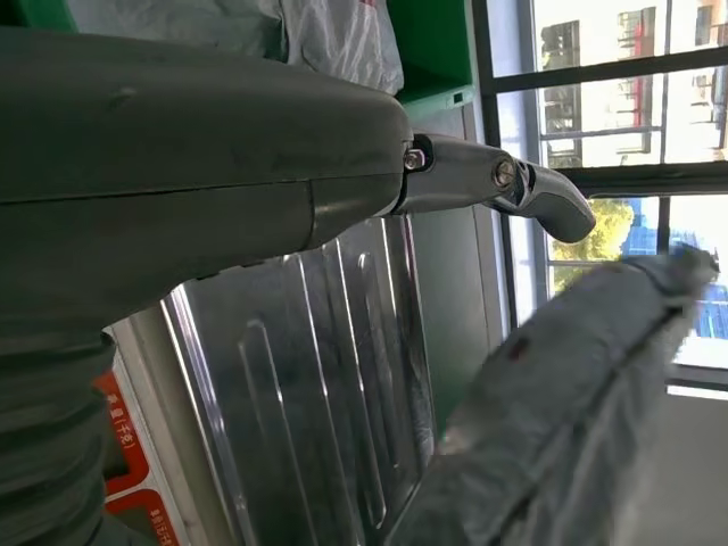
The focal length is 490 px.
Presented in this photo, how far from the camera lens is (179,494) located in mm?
229

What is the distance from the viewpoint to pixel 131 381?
0.687 ft

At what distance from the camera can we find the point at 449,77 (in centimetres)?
42.6

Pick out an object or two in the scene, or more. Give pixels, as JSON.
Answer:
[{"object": "grey parcel", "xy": [567, 422]}, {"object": "ribbed tray", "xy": [304, 375]}]

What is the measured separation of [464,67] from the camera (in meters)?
0.420
